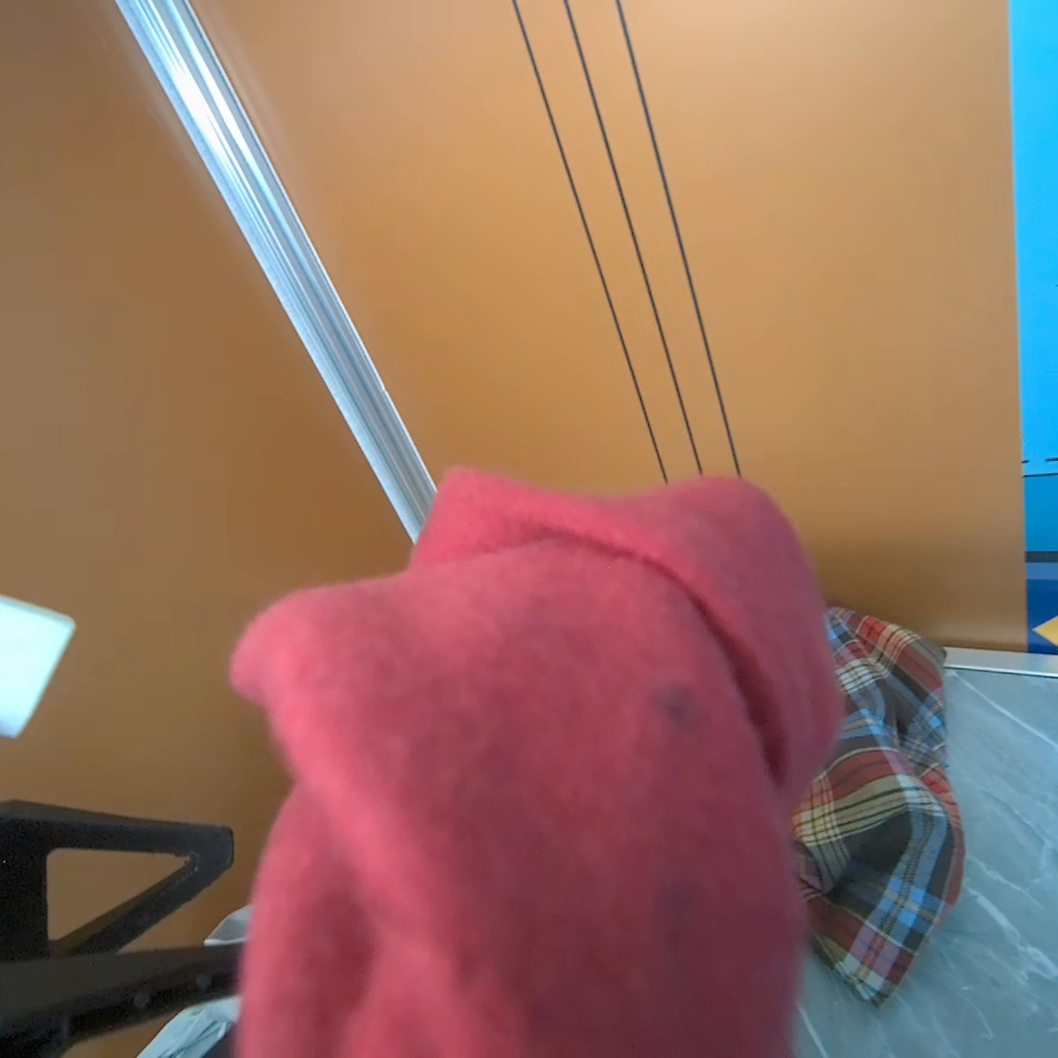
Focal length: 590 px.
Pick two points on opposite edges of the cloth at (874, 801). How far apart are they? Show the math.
Physical size ~ 26.1 cm
Edges: (854, 613), (895, 987)
Apparent size = sqrt((895 - 854)**2 + (987 - 613)**2) = 376 px
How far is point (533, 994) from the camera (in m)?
0.060
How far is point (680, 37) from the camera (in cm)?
38.7
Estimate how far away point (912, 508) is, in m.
0.481
